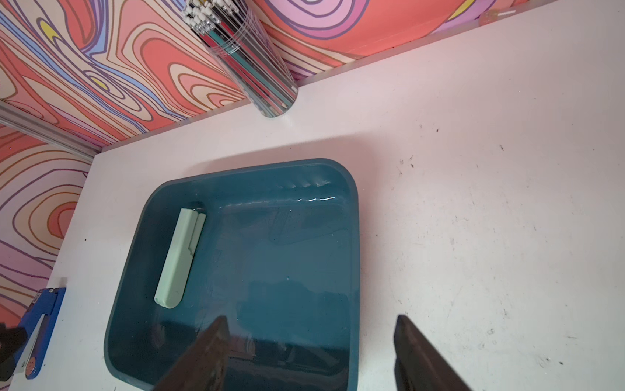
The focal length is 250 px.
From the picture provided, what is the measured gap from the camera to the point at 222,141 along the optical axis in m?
0.487

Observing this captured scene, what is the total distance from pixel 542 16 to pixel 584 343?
14.24 inches

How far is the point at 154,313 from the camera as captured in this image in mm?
401

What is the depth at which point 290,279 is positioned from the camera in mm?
334

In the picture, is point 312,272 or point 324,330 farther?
point 312,272

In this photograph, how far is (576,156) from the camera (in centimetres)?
25.4

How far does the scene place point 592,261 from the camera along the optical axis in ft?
0.736

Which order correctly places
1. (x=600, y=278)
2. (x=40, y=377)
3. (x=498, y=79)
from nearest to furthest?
(x=600, y=278) → (x=498, y=79) → (x=40, y=377)

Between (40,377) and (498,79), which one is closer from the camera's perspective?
(498,79)

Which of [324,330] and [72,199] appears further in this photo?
[72,199]

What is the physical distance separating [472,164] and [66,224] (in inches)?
36.73

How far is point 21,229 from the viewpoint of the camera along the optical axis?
1.961ft

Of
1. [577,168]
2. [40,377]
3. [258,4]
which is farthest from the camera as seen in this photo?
[40,377]

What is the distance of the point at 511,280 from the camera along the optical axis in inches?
9.56

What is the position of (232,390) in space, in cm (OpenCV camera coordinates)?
(-9.0, 20.3, 28.4)

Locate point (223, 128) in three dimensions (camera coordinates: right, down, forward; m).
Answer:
(-0.179, -0.126, 0.500)

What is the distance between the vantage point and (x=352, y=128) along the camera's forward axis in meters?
0.377

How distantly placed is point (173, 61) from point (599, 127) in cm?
62.4

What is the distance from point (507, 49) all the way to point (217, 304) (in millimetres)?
517

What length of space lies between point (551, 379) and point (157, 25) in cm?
64.8

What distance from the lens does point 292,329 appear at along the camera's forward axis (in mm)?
312

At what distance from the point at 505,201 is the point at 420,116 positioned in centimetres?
14.3

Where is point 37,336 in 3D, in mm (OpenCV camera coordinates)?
(-551, 263, 505)
